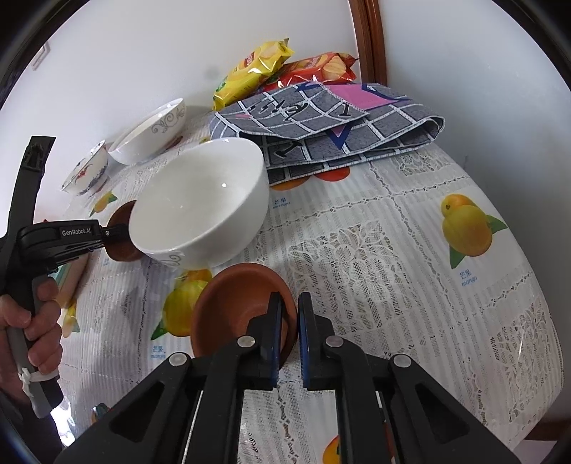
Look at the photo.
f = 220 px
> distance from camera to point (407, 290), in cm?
13.2 centimetres.
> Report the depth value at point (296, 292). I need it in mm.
150 millimetres.
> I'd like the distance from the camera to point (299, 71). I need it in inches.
11.8 inches.
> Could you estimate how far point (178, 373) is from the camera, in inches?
2.3 inches.
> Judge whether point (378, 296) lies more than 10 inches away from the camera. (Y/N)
N.
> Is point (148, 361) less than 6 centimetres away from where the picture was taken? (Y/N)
N.
